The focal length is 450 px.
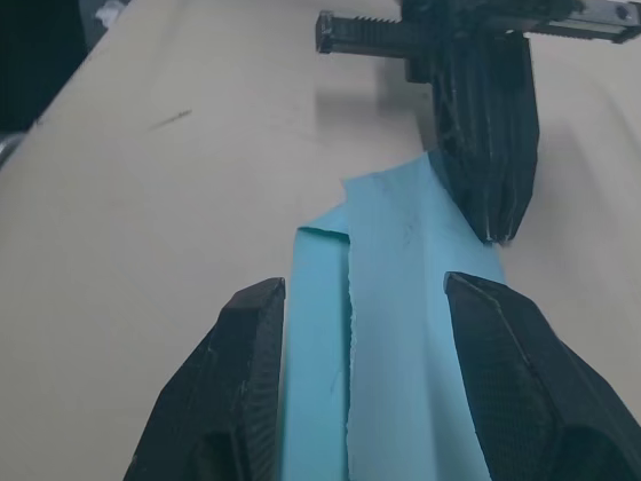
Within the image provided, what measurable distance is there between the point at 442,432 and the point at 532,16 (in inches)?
4.97

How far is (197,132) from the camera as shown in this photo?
0.164 metres

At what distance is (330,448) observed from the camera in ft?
0.345

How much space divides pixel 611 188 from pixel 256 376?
18.0cm

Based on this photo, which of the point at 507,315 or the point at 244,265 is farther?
the point at 244,265

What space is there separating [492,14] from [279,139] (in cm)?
8.2

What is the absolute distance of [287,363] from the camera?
11.6 centimetres

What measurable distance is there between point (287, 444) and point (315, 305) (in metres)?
0.039

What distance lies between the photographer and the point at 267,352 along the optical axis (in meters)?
0.078

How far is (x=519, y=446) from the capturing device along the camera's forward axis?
0.067 m

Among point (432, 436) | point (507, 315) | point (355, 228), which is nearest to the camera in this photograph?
point (507, 315)

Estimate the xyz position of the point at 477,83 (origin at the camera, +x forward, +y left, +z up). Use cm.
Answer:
(14.6, -5.2, 5.2)

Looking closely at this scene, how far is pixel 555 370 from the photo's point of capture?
0.064 metres

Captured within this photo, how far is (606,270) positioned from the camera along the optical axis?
0.521 ft

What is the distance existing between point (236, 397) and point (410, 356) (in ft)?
0.223

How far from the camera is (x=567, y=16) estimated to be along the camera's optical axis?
14.2 cm

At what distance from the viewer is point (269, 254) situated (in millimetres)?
137

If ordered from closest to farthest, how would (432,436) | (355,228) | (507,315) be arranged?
(507,315) < (432,436) < (355,228)

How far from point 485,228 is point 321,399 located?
0.261 feet

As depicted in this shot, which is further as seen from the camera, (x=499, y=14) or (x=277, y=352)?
(x=499, y=14)

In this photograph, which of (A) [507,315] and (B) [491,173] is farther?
(B) [491,173]

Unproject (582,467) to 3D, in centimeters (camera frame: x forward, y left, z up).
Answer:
(6.0, -3.6, -3.1)

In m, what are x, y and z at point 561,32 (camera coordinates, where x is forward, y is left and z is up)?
(0.152, -0.084, 0.072)
